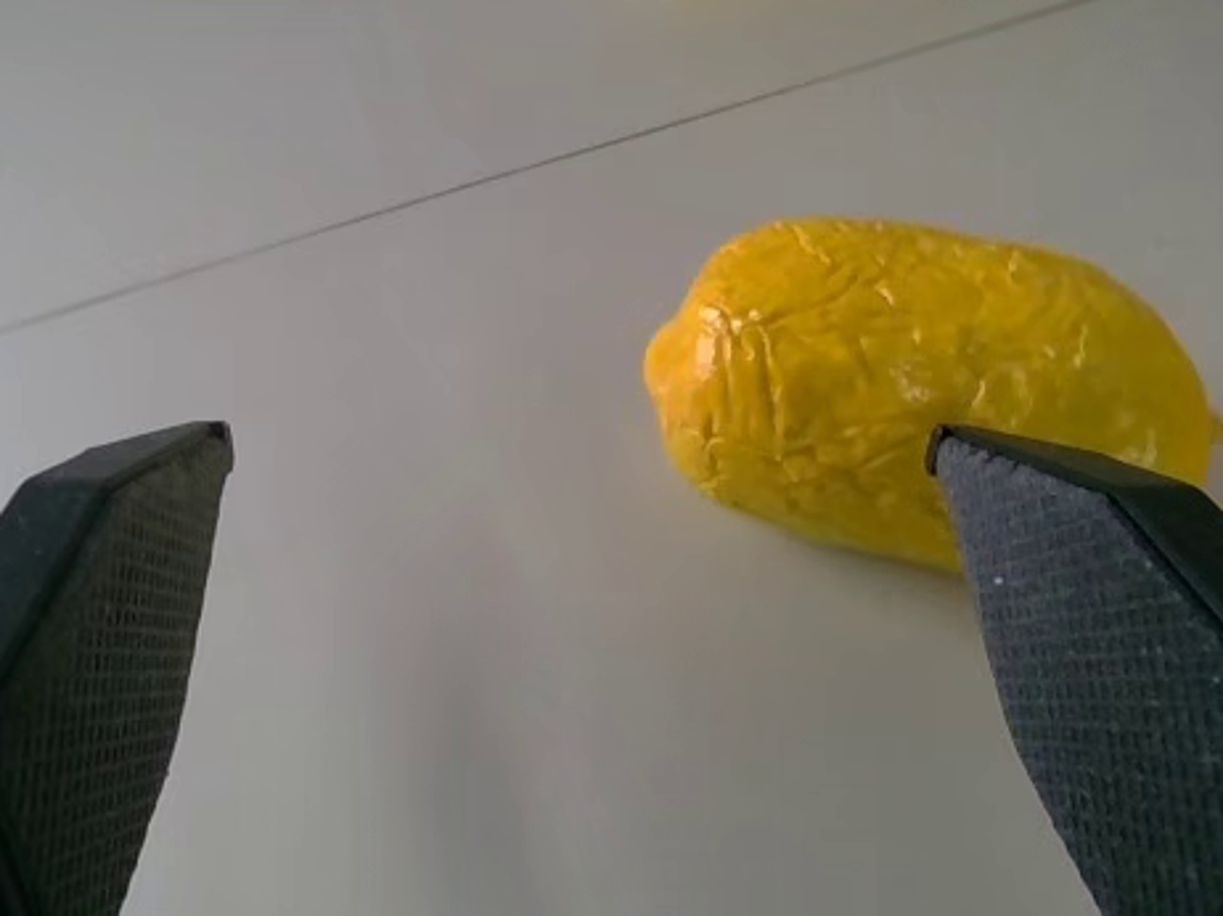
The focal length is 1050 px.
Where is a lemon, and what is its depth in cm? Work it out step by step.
Location: (925, 390)
Endpoints: (659, 335), (1212, 458)
Apparent size = sqrt((1212 - 659)^2 + (458 - 335)^2) = 567 px
Actual size ≈ 7.9 cm
Distance from the camera = focal length * actual size / apparent size = 1050 * 7.9 / 567 = 14.6 cm
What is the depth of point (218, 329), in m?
0.260
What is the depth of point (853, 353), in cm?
14.6
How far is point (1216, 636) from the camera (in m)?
0.063
